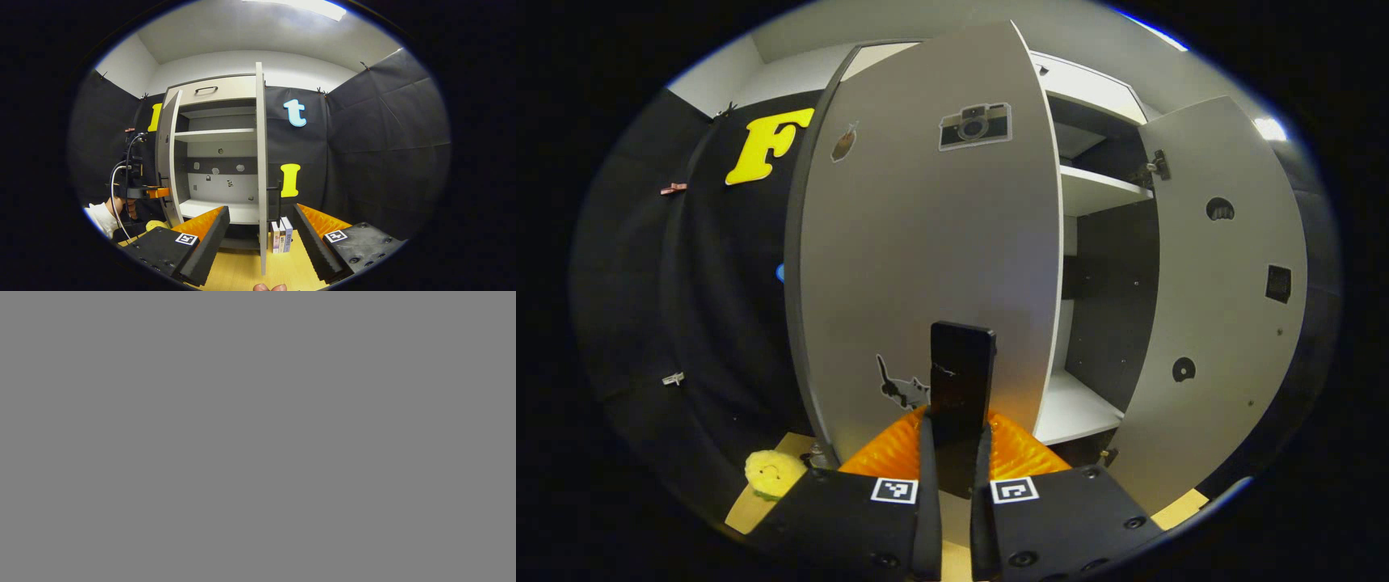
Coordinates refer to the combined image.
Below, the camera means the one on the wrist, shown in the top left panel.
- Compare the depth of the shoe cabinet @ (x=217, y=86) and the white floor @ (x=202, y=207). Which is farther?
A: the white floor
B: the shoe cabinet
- A
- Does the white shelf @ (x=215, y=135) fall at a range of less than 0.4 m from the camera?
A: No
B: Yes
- A
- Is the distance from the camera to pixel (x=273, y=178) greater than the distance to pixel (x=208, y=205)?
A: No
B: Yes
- B
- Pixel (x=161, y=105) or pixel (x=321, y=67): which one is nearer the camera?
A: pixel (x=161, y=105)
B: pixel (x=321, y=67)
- A
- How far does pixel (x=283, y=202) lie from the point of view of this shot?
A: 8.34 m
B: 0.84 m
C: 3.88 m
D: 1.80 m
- B
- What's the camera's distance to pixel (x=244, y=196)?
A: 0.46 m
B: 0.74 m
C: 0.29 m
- B
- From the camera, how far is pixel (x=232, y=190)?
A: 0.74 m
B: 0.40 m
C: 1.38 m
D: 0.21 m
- A
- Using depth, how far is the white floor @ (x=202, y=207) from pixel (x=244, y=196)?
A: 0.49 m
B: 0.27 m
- B
